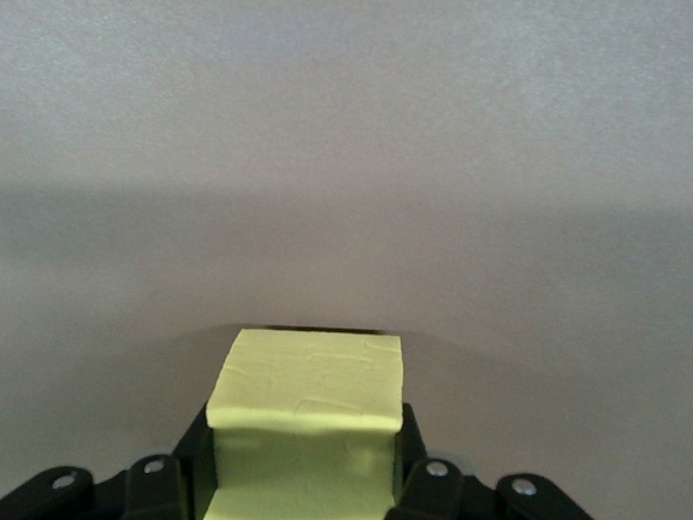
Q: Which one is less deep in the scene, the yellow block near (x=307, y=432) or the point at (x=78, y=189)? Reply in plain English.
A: Of the point at (x=78, y=189) and the yellow block near (x=307, y=432), the one nearer the lens is the yellow block near (x=307, y=432).
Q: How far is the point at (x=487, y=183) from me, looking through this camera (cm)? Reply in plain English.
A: The estimated depth of the point at (x=487, y=183) from the camera is 18.1 cm.
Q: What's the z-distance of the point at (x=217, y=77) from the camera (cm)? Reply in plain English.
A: From the lens, the point at (x=217, y=77) is about 17.2 cm away.
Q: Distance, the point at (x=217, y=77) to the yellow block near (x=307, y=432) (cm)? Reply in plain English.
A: distance from the point at (x=217, y=77) to the yellow block near (x=307, y=432) is roughly 12.9 cm
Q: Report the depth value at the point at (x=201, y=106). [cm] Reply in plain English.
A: The z-distance from the camera to the point at (x=201, y=106) is 17.5 cm.
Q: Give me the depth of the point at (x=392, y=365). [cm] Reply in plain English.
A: As far as I can tell, the point at (x=392, y=365) is 16.0 cm from the camera.
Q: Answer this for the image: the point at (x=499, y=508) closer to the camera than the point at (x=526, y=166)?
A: Yes.
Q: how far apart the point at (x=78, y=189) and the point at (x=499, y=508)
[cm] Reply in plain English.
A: The vector from the point at (x=78, y=189) to the point at (x=499, y=508) has a length of 18.2 cm.
